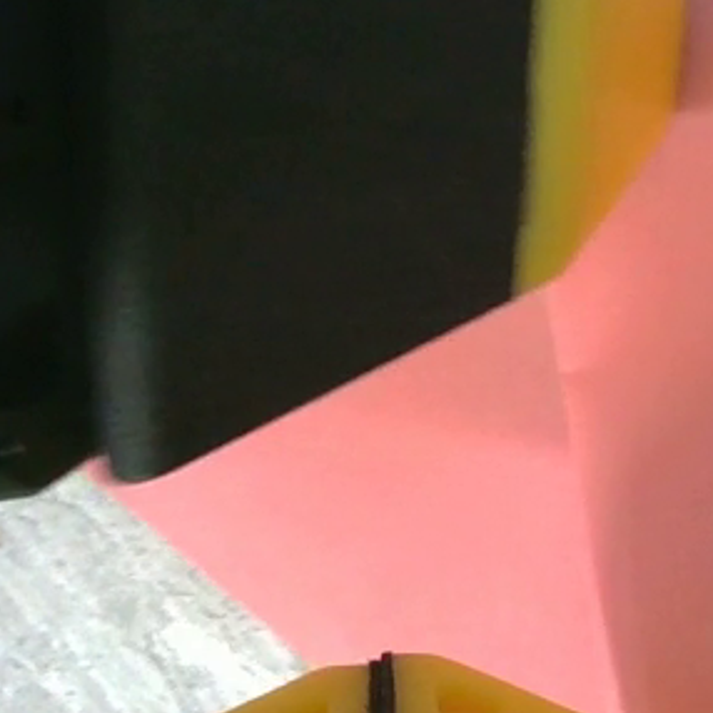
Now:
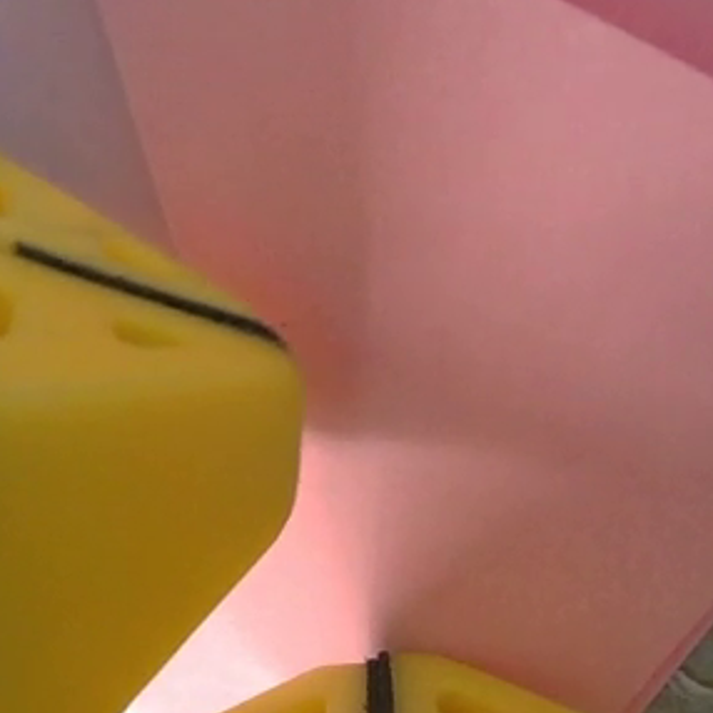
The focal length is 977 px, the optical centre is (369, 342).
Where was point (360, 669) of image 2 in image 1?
on the gripper
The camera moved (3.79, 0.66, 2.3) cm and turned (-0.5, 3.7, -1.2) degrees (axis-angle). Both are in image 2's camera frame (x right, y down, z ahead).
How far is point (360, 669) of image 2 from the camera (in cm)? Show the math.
In image 1: it moves with the camera, so can't triangulate
Depth ≈ 8.7 cm
